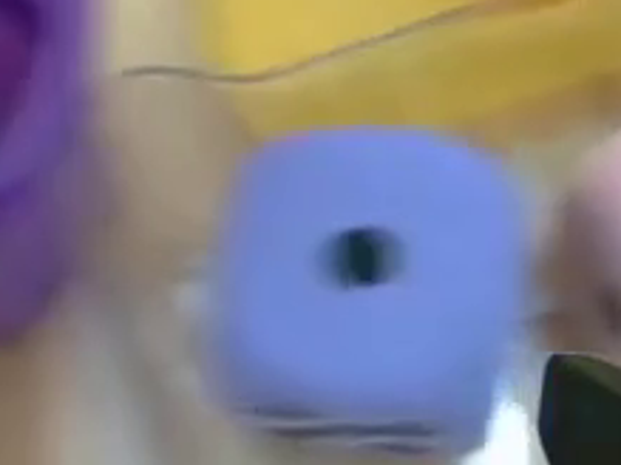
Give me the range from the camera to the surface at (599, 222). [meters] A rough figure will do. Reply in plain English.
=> The depth of the surface at (599, 222) is 0.27 meters.
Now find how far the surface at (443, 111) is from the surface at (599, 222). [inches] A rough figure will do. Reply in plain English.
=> The actual distance between the surface at (599, 222) and the surface at (443, 111) is close to 4 inches.
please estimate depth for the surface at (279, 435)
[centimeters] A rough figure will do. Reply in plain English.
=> The camera sees the surface at (279, 435) at a depth of 31 centimeters.
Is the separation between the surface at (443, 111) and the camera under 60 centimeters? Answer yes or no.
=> Yes
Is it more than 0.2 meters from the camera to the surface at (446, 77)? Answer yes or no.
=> Yes
